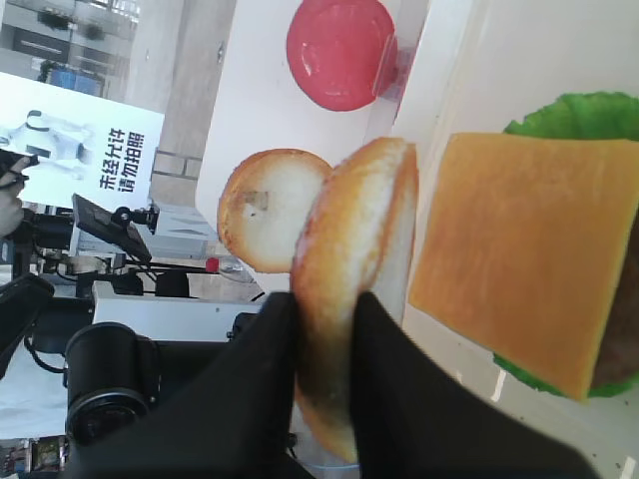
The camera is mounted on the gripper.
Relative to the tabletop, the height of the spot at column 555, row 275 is 48 mm.
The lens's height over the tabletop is 205 mm.
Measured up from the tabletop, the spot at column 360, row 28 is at 40 mm.
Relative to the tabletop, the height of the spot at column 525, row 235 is 49 mm.
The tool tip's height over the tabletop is 142 mm.
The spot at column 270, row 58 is 0 mm above the tabletop.
